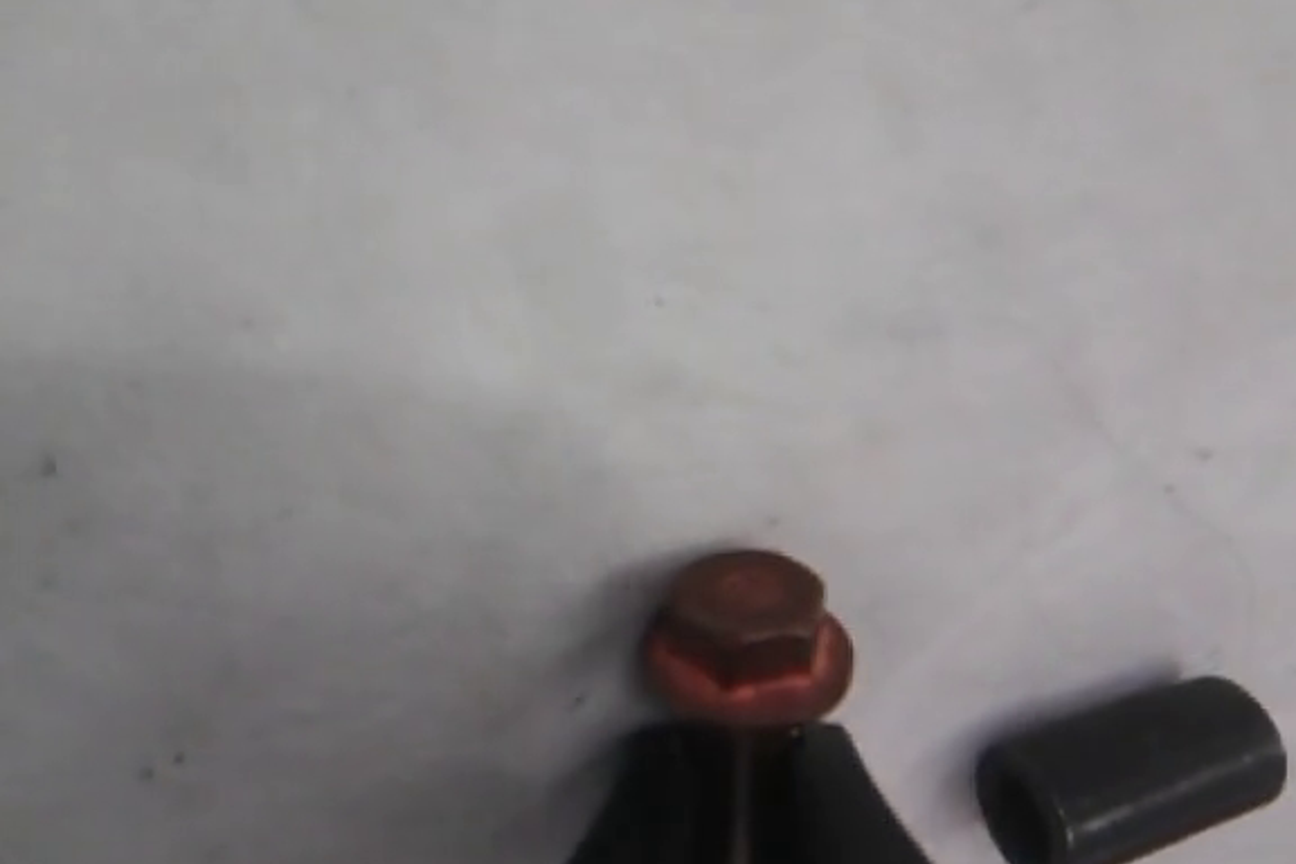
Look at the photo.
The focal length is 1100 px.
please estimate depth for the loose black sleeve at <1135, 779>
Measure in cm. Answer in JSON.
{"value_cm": 14.0}

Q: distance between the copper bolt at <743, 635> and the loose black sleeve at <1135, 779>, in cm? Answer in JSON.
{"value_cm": 6.7}

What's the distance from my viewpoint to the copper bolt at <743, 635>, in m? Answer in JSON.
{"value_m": 0.101}

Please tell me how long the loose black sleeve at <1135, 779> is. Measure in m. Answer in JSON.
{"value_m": 0.040}

